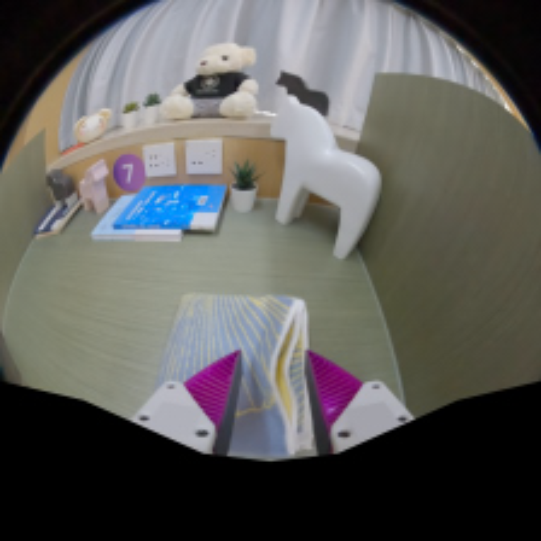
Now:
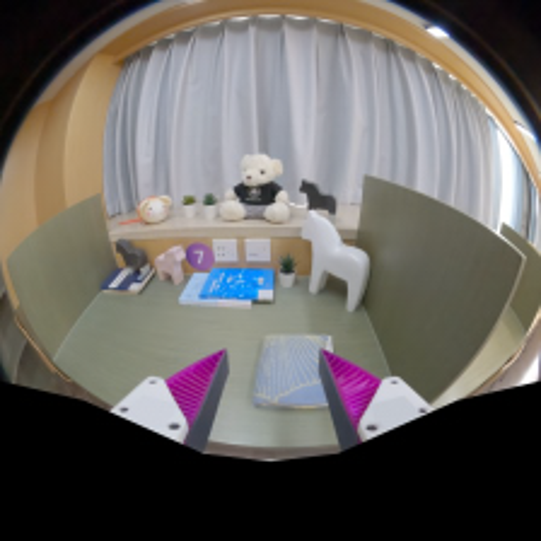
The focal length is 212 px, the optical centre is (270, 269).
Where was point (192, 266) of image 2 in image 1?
[120, 188]
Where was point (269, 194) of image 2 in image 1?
[231, 85]
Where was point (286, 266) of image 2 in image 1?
[242, 179]
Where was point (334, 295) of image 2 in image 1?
[316, 230]
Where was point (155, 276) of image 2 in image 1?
[82, 208]
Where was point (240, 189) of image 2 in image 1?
[193, 83]
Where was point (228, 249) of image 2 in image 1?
[162, 158]
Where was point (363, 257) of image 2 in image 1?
[371, 170]
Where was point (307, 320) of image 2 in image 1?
[269, 265]
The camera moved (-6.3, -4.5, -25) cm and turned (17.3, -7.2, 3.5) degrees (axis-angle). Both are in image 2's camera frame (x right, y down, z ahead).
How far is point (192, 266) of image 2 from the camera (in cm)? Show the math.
Match in image 1: (120, 188)
Lens distortion: too large to triangulate
Estimated depth ≈ 79.6 cm
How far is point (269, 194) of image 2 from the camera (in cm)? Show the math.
Match in image 1: (231, 85)
Lens distortion: too large to triangulate
Estimated depth ≈ 72.4 cm
